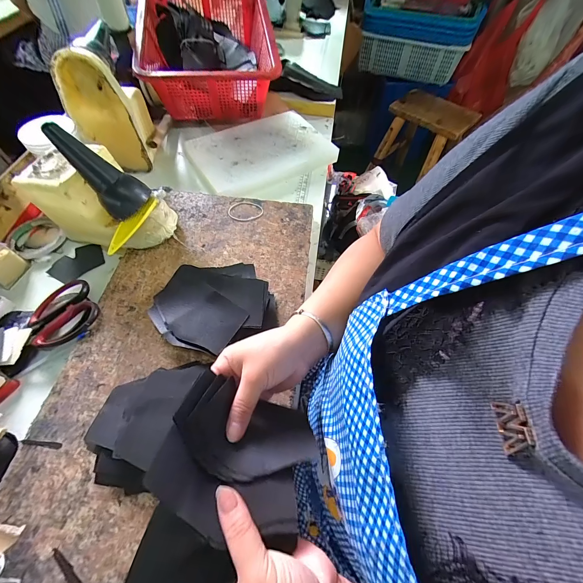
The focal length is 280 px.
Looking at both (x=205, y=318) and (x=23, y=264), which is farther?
(x=23, y=264)

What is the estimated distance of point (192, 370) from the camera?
0.35 meters

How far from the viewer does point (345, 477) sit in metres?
0.20

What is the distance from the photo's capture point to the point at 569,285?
0.448 ft

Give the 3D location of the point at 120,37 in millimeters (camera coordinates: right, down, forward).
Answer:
(-369, -548, 606)

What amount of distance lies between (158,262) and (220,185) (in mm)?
209

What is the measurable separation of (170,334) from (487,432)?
33.6 cm

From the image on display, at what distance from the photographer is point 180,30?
24.58 inches

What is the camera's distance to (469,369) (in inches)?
6.37

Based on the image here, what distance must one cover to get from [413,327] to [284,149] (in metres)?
0.56

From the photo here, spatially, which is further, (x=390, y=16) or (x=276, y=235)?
(x=390, y=16)

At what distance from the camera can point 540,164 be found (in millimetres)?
166

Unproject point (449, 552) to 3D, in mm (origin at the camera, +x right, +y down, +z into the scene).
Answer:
(74, 122, 132)

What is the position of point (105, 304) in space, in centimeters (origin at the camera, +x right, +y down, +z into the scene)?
(-27.0, 1.9, 40.7)

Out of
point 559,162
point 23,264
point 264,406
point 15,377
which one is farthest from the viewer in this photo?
point 23,264

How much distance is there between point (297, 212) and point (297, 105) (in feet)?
1.30

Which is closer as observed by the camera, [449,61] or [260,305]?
[260,305]

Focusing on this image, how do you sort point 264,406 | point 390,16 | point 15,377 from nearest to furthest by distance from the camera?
point 264,406 → point 15,377 → point 390,16

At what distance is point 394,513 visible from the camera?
0.463 ft

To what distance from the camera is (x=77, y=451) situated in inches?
12.31

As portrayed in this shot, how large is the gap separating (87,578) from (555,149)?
0.50 meters

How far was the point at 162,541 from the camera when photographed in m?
0.18
